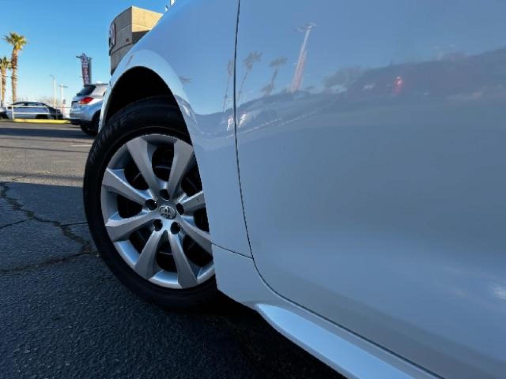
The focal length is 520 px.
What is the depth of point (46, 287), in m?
1.763
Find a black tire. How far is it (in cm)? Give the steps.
Position in the image: (93, 177)
Edges: (122, 110), (154, 303)
Span in the image = sqrt((154 - 122)^2 + (303 - 110)^2) = 196 px
True span ≈ 59.7 cm
Depth = focal length * true span / span in the image = 520 * 59.7 / 196 = 158.4 cm
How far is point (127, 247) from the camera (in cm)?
163.0
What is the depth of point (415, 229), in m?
1.027
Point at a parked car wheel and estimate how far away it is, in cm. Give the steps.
Position in the image: (150, 206)
Edges: (127, 106), (174, 307)
Span in the image = sqrt((174 - 127)^2 + (307 - 106)^2) = 206 px
True span ≈ 62.3 cm
Depth = focal length * true span / span in the image = 520 * 62.3 / 206 = 157.3 cm
